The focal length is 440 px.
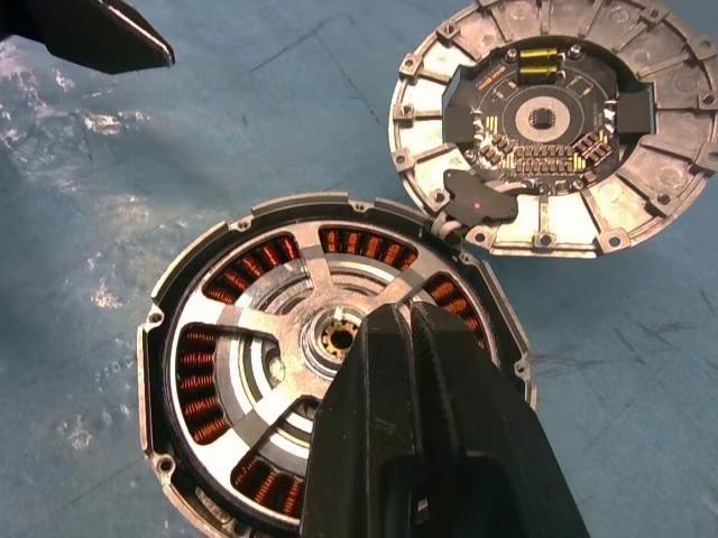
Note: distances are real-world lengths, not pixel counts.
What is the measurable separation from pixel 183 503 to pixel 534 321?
4.82 inches

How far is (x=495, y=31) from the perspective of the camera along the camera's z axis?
0.143 m

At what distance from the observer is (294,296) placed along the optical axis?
0.115 meters

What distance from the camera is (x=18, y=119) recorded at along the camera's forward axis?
180mm

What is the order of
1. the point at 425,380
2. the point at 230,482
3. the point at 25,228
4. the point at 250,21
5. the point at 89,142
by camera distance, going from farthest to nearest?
1. the point at 250,21
2. the point at 89,142
3. the point at 25,228
4. the point at 230,482
5. the point at 425,380

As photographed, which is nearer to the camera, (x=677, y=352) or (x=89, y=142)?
(x=677, y=352)

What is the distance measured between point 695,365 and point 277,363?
14.6cm

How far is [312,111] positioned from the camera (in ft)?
0.667

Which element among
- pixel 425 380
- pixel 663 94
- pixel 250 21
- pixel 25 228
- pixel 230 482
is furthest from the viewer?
pixel 250 21

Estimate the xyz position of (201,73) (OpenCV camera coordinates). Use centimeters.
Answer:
(-7.3, -9.4, 20.8)

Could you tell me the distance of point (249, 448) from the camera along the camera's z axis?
100mm

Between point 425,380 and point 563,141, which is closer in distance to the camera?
point 425,380

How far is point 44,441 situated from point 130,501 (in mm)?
30

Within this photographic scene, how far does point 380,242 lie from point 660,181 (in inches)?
3.15

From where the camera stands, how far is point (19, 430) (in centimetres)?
12.1

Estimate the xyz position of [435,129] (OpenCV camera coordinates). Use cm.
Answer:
(2.6, -4.5, 14.2)

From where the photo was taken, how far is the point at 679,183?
121 millimetres

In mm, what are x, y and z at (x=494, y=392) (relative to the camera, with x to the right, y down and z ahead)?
(22, 19, 68)

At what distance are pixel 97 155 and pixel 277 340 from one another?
12.7cm

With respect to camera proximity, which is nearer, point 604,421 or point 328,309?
point 328,309

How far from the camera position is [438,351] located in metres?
0.075

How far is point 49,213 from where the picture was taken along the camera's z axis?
0.159 metres

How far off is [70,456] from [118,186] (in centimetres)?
9.9
